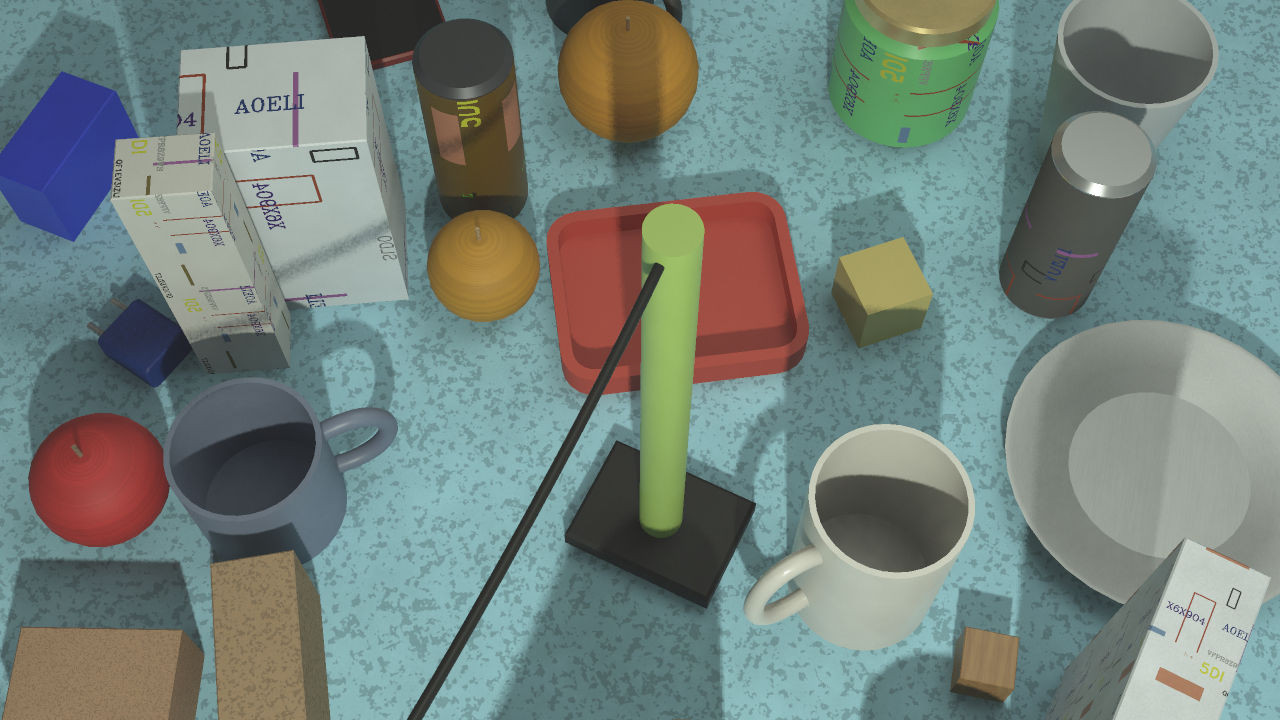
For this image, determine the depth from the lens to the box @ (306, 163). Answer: 29.7 in.
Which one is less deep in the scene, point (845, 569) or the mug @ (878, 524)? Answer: Point (845, 569).
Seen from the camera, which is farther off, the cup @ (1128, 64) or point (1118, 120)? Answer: The cup @ (1128, 64).
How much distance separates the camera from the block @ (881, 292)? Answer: 33.1 in.
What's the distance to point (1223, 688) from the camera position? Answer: 23.0 in.
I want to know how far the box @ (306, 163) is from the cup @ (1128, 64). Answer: 19.0 in.
